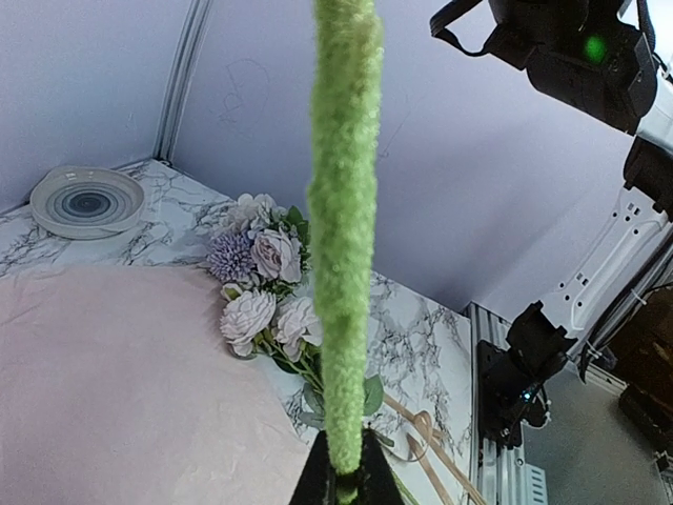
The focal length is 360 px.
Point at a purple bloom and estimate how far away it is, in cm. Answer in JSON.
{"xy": [229, 258], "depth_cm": 41.0}
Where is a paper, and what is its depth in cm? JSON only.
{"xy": [129, 409], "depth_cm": 25.5}
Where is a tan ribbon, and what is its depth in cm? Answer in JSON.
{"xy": [422, 421], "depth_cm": 37.4}
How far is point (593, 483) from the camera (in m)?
0.362
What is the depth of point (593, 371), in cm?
62.3
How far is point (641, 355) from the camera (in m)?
2.107
